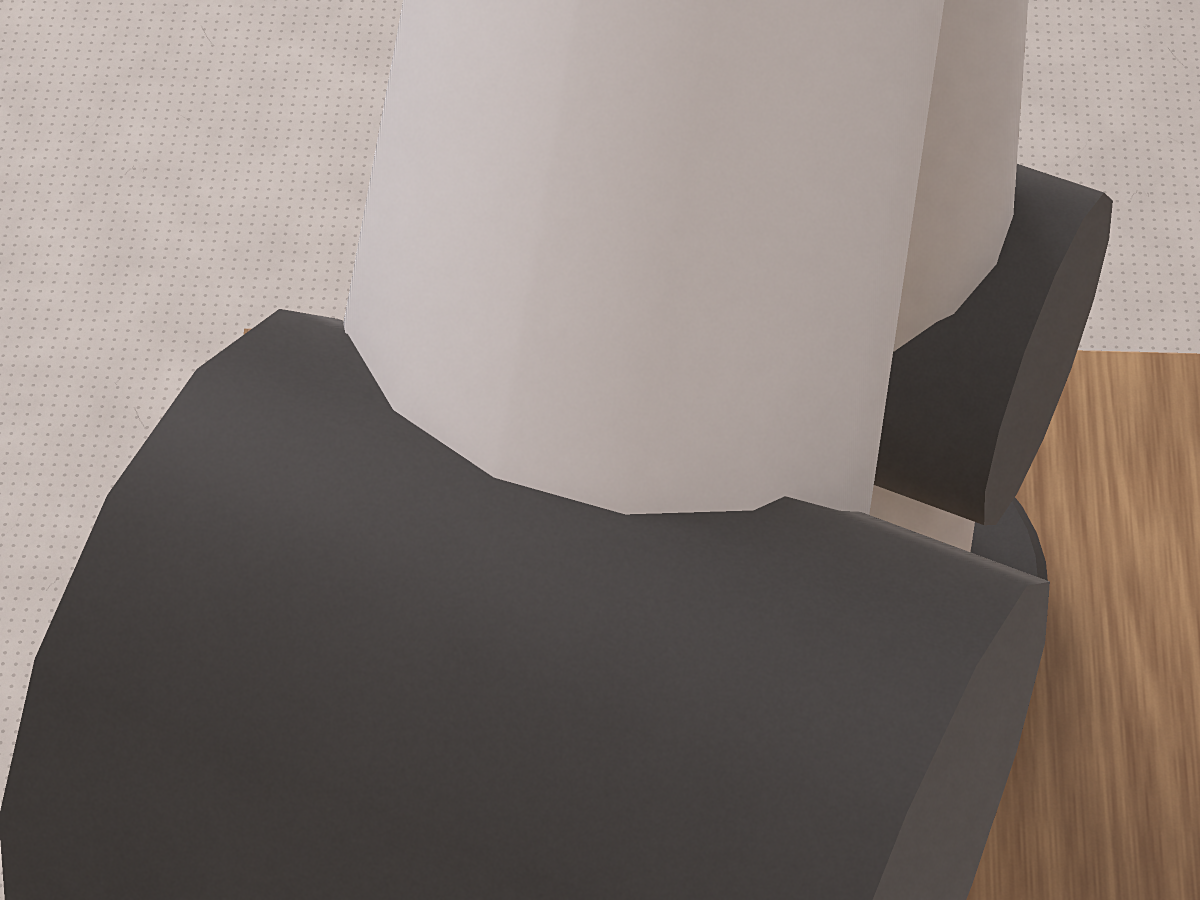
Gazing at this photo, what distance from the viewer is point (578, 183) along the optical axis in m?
0.403

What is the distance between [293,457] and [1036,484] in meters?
0.706

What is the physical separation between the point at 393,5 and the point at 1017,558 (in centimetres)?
143.5

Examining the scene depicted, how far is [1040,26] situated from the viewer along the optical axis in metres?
2.333

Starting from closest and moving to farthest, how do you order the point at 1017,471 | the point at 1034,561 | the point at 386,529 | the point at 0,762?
the point at 386,529
the point at 1017,471
the point at 1034,561
the point at 0,762

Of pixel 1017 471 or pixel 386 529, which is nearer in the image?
pixel 386 529

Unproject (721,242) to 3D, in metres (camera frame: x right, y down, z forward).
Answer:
(0.017, -0.028, 0.403)

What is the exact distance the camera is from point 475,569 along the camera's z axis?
38.5 cm

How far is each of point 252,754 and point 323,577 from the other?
0.025 m

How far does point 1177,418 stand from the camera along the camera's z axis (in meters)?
1.091

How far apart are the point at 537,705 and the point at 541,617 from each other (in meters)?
0.012

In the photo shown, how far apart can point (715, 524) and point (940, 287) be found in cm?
43.5

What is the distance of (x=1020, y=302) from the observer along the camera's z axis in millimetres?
831

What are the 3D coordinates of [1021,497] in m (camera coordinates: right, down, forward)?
(0.153, 0.017, 1.071)

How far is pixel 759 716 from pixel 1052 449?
72.8 cm

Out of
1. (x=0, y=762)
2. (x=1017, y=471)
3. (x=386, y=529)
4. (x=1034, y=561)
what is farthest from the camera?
(x=0, y=762)

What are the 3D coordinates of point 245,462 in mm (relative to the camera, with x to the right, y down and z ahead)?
(-48, 2, 396)

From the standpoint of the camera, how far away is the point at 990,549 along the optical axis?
39.96 inches

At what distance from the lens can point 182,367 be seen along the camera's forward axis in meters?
2.142

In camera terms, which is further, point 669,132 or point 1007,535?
point 1007,535

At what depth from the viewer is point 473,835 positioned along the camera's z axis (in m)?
0.373

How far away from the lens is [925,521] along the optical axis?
0.925 meters
